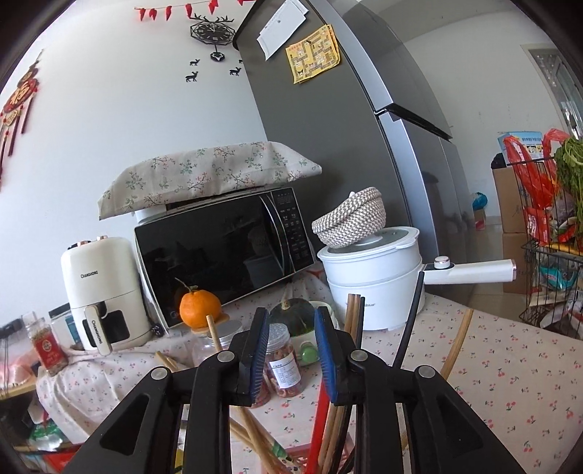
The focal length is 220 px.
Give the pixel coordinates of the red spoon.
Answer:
(316, 438)

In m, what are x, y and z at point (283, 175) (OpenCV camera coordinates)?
(-0.026, -0.222, 0.592)

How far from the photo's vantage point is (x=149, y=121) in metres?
0.665

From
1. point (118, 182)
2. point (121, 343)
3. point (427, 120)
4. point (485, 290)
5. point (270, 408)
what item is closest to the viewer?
point (270, 408)

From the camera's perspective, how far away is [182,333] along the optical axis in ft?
1.568

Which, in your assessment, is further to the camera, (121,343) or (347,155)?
(347,155)

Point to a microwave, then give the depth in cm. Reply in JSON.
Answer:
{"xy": [226, 248], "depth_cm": 52.7}

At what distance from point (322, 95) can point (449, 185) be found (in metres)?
0.570

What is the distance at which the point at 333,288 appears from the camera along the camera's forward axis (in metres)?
0.470

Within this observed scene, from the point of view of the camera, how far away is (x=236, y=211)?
54.0 centimetres

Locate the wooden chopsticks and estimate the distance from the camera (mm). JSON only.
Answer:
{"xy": [251, 434], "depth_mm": 121}

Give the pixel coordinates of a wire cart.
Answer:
(547,255)

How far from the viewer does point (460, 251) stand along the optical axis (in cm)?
67.8

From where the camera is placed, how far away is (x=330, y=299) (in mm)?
683

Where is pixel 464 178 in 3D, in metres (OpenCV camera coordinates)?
(0.938, -0.425, 0.913)

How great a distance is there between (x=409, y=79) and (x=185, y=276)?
3.488 feet

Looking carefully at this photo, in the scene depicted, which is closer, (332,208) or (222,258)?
(222,258)

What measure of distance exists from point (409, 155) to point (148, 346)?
0.815 metres

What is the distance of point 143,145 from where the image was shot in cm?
66.1

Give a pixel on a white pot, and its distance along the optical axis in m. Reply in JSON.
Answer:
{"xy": [375, 277], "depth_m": 0.391}

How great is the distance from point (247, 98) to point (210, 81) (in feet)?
0.730

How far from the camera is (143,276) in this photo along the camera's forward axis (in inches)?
17.50
